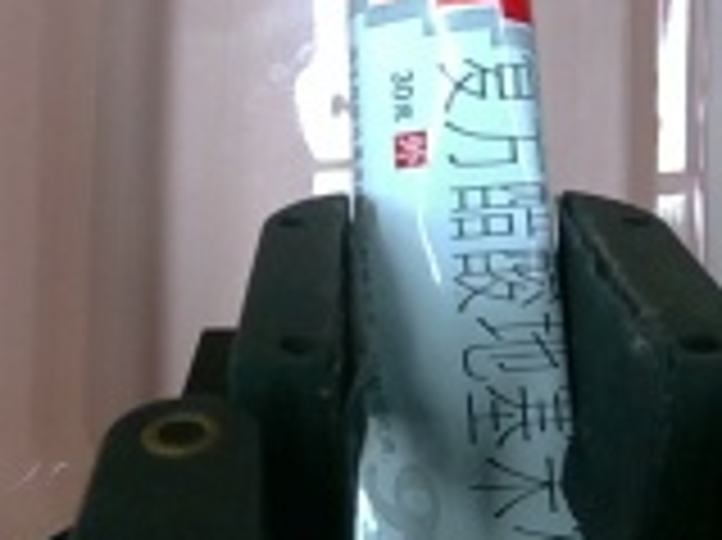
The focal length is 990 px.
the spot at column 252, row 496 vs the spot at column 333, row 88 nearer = spot at column 252, row 496
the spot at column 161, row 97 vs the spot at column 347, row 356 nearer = spot at column 347, row 356
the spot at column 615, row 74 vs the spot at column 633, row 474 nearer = spot at column 633, row 474
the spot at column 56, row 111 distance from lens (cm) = 26.4
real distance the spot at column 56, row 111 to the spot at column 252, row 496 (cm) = 22.1
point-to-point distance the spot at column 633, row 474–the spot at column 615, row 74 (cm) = 18.5
